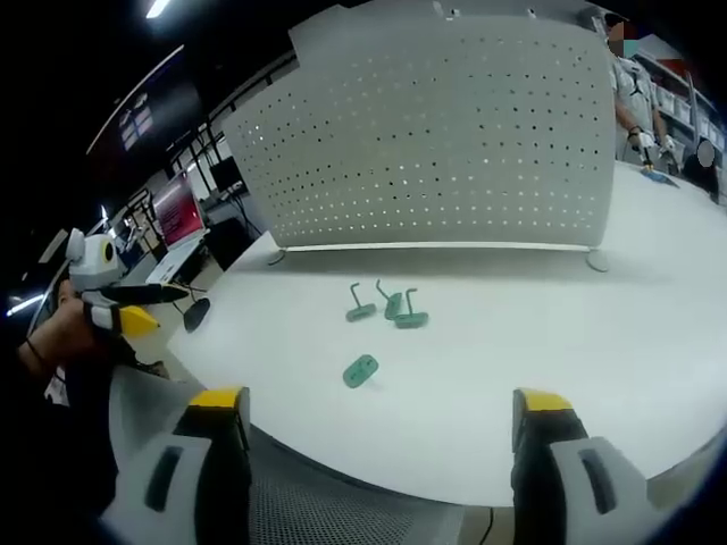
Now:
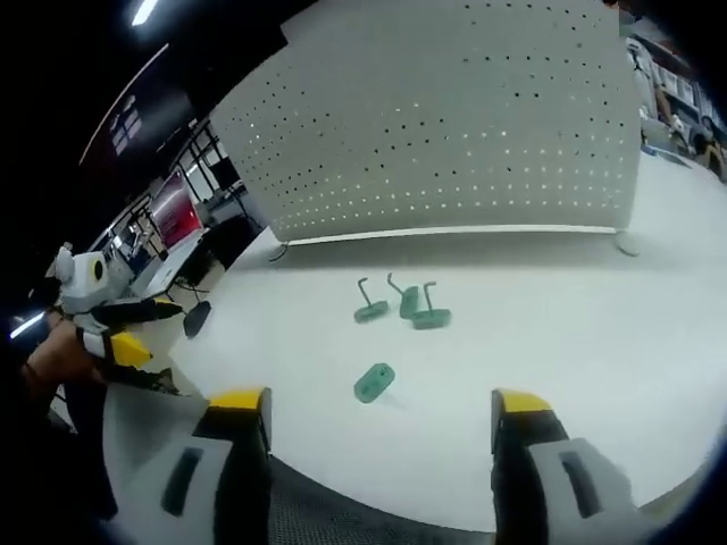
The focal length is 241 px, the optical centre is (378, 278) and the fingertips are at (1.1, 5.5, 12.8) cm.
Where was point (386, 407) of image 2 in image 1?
[371, 392]
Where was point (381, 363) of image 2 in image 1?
[367, 354]
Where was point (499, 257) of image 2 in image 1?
[477, 269]
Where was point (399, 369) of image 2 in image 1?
[382, 361]
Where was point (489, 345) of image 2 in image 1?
[461, 344]
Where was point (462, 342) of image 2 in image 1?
[440, 340]
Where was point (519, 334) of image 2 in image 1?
[489, 335]
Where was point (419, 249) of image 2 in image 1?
[405, 260]
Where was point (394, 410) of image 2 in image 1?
[378, 395]
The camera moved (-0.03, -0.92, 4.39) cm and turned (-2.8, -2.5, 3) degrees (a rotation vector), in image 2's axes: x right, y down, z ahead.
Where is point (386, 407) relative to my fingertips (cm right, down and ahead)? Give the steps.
Match in image 1: (371, 392)
Lens distortion: too large to triangulate
Depth ≈ 20.6 cm
Right of the camera ≈ 0.8 cm
Down from the camera ≈ 12.2 cm
From the fingertips = (right, down, depth) - fingertips = (0.8, 12.2, 20.6) - (1.1, 5.5, 12.8) = (-0.3, 6.7, 7.8) cm
Between the fingers? no
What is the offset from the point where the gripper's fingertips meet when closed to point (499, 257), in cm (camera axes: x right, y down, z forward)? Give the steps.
Match in image 1: (477, 269)
Lens distortion: too large to triangulate
Depth ≈ 29.8 cm
Right of the camera ≈ 16.5 cm
Down from the camera ≈ -3.0 cm
From the fingertips = (right, down, depth) - fingertips = (16.5, -3.0, 29.8) - (1.1, 5.5, 12.8) = (15.4, -8.5, 17.0) cm
Between the fingers? no
